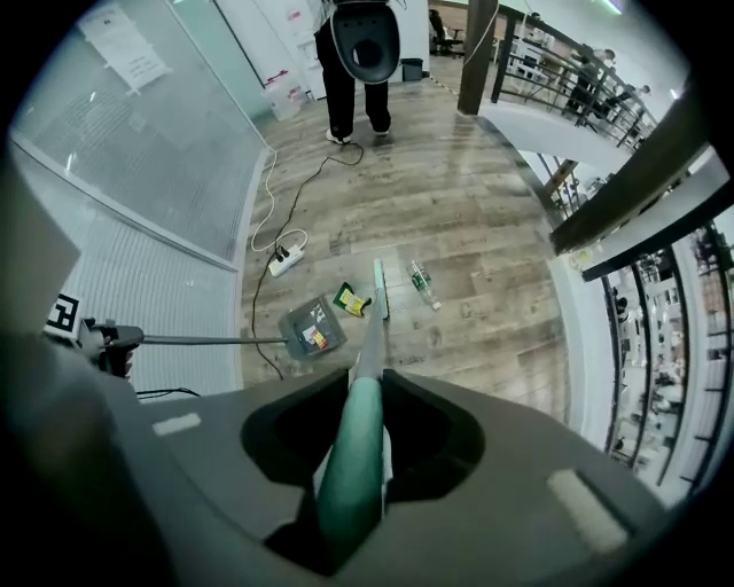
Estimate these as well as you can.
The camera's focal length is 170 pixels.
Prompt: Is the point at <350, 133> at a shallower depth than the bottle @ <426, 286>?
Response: no

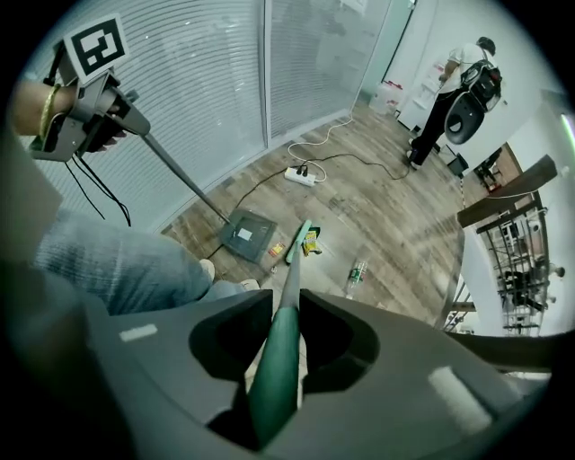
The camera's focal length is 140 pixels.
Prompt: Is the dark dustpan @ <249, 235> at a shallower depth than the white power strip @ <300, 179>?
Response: yes

